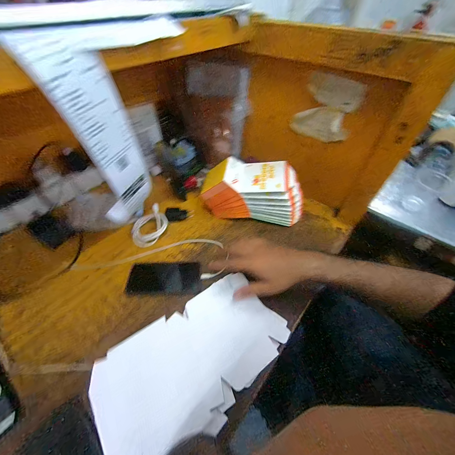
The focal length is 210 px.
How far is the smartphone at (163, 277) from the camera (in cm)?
46.8
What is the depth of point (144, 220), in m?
0.533
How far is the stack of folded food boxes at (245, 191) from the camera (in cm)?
55.8
